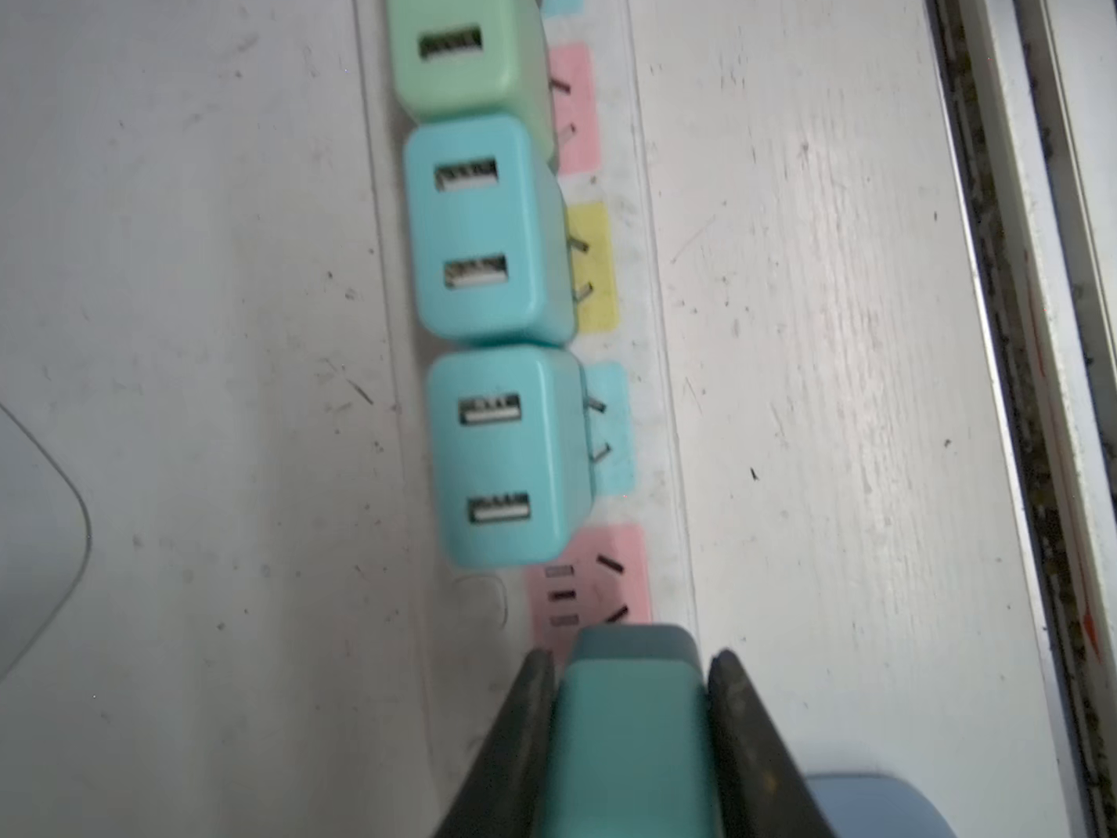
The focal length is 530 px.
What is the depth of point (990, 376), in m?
0.170
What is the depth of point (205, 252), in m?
0.186
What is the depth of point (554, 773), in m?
0.075
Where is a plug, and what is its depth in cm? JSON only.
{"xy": [626, 752], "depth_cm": 7.7}
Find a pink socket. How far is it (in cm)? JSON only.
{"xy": [589, 589], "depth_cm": 14.7}
